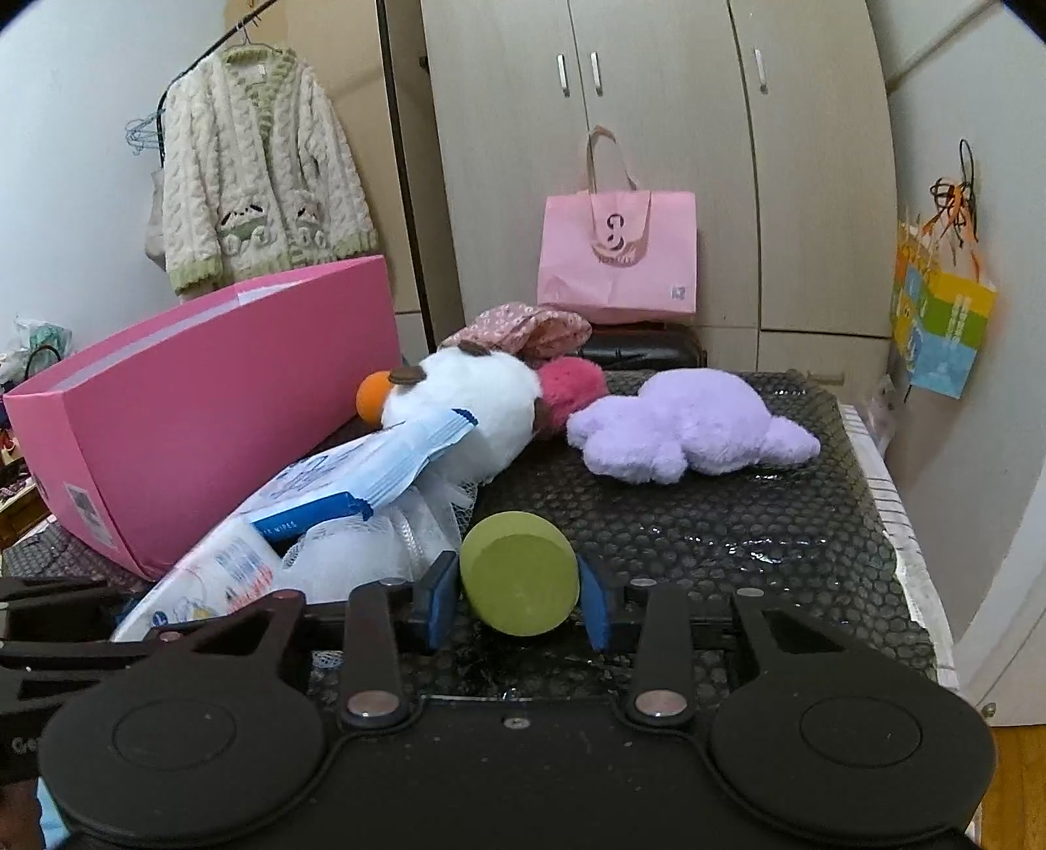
Would it be wrong to deny that the white plush toy is to the right of the purple plush, from the camera's perspective?
(1) no (2) yes
1
If the gripper always grabs whichever remaining object is closest to the camera, would it grab the green round sponge earlier than the white plush toy?
(1) yes (2) no
1
